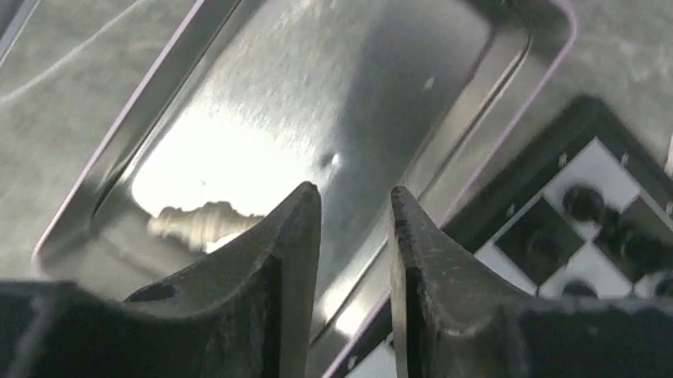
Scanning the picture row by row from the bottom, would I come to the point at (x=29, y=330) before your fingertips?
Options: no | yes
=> yes
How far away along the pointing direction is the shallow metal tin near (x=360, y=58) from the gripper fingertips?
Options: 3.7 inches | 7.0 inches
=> 3.7 inches
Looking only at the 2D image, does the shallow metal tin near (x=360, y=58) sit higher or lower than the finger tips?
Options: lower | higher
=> higher
